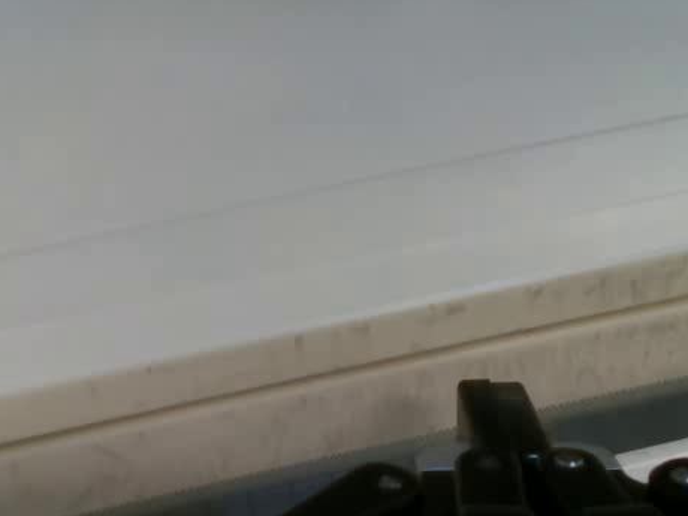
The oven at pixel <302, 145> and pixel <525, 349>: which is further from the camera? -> the oven at pixel <302, 145>
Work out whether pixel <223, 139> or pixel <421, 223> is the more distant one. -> pixel <223, 139>
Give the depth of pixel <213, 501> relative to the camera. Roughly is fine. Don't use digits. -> twenty-four centimetres
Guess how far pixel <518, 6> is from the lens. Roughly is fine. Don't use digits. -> thirty-six centimetres
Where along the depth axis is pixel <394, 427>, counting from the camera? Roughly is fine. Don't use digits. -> twenty-five centimetres
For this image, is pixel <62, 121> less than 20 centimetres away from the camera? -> no
